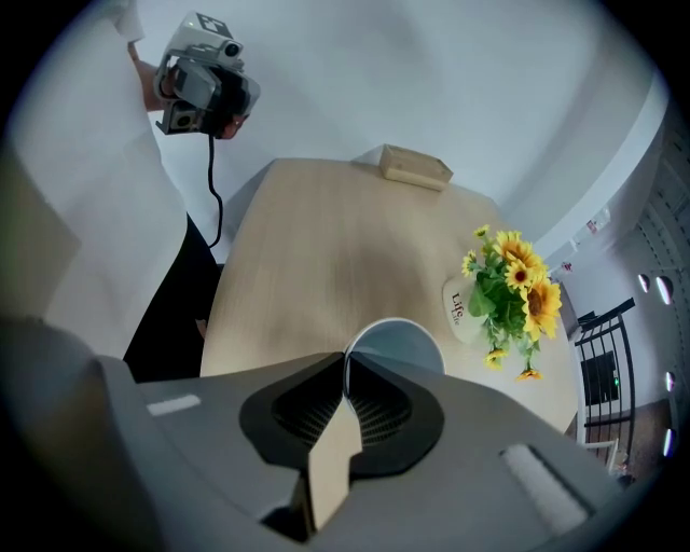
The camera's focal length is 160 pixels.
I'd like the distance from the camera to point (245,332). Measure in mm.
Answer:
About 203 millimetres.
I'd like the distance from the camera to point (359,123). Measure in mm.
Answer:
About 411 millimetres.
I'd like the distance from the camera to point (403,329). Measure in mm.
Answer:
About 119 millimetres.
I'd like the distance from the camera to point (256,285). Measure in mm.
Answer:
About 241 millimetres.
